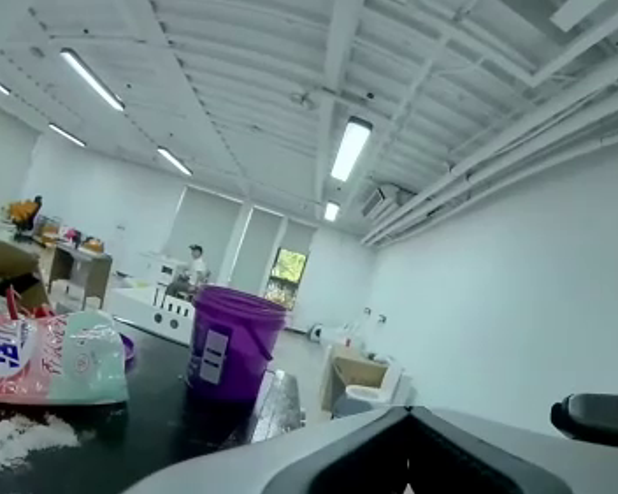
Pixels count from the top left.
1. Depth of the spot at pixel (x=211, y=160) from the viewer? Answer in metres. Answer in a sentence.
Seen from the camera, the spot at pixel (x=211, y=160) lies at a depth of 4.77 metres.
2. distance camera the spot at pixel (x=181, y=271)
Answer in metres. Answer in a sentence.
The range from the camera to the spot at pixel (x=181, y=271) is 4.70 metres.
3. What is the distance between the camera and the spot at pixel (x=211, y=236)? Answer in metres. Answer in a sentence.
The camera's distance to the spot at pixel (x=211, y=236) comes out to 4.77 metres.
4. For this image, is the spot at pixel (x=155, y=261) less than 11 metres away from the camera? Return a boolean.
True
